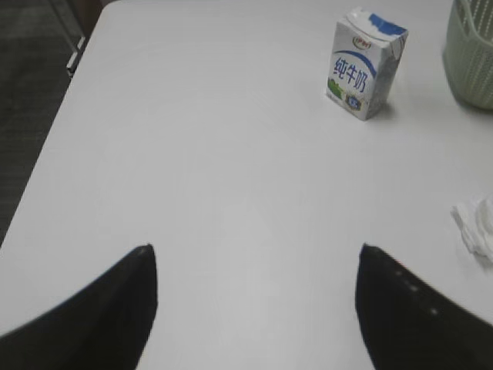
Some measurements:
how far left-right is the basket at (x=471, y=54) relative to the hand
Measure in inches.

right by 9.2

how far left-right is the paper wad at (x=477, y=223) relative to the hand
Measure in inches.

right by 8.6

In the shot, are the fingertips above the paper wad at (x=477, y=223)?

no

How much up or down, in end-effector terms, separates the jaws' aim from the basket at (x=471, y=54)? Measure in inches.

up by 2.0

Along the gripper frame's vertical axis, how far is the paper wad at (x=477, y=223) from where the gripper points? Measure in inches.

down by 4.0

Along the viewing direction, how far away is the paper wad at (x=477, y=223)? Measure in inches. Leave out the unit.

14.5

